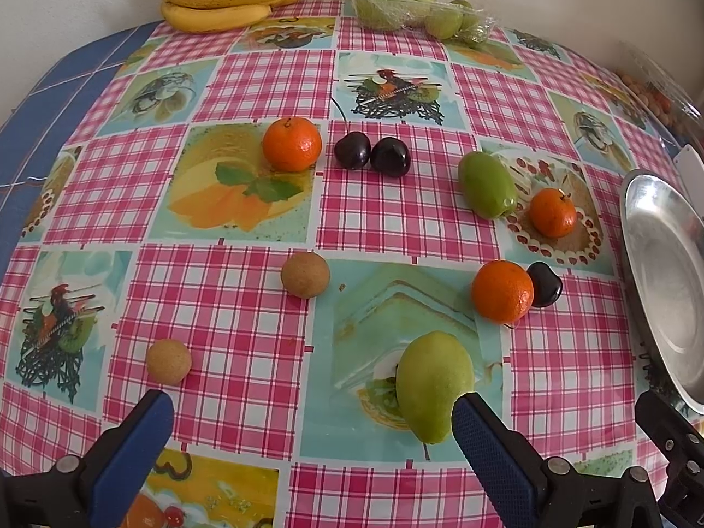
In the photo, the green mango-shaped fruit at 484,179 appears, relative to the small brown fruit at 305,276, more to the right.
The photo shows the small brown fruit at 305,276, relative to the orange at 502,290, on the left.
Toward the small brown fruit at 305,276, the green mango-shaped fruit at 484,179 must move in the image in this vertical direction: down.
